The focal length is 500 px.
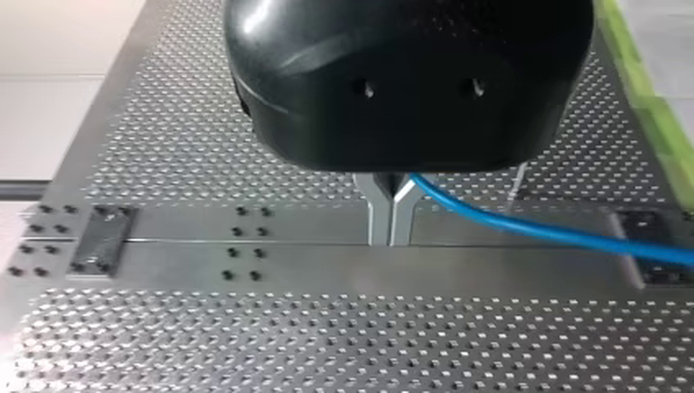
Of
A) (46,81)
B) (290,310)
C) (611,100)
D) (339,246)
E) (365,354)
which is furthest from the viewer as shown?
(46,81)

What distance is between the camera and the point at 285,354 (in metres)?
0.493

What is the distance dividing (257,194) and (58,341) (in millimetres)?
265

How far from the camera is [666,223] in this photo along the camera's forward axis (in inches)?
22.83

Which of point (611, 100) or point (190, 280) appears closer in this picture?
point (190, 280)

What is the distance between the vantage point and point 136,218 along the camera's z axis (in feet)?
1.979

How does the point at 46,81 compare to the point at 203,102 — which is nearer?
the point at 203,102

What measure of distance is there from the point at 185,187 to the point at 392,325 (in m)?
0.317

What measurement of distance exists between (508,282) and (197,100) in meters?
0.508

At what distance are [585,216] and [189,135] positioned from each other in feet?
1.726

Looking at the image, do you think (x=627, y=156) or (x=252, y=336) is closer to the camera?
(x=252, y=336)

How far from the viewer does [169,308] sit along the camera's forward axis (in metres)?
0.528

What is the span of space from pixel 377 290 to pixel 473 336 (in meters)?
0.109

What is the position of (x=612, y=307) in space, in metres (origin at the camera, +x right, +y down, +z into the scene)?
(0.269, 0.098, 0.517)

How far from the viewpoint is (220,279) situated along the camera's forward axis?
0.548 metres

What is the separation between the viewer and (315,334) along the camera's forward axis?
50.5 centimetres

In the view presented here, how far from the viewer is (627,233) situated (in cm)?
56.9

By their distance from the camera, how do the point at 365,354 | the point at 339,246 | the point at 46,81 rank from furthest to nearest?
1. the point at 46,81
2. the point at 339,246
3. the point at 365,354

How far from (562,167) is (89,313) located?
1.909 feet

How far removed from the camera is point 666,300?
519mm

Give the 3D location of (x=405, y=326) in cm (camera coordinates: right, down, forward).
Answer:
(5.4, 11.7, 50.8)

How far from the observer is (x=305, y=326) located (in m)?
0.510

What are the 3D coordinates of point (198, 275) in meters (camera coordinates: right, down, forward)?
(-0.170, 0.071, 0.552)
